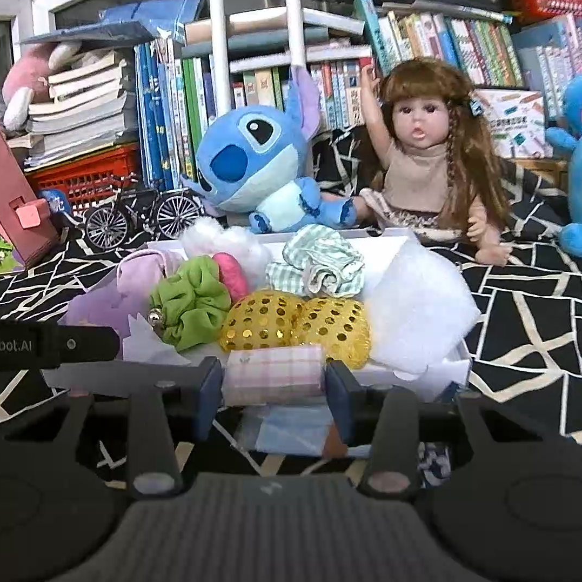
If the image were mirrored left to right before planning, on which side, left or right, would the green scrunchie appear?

right

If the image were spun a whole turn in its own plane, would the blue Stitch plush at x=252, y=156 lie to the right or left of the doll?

left

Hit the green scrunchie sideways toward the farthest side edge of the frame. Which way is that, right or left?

right

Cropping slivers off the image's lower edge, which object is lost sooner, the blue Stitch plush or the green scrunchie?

the green scrunchie

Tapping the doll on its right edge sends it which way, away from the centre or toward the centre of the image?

toward the centre

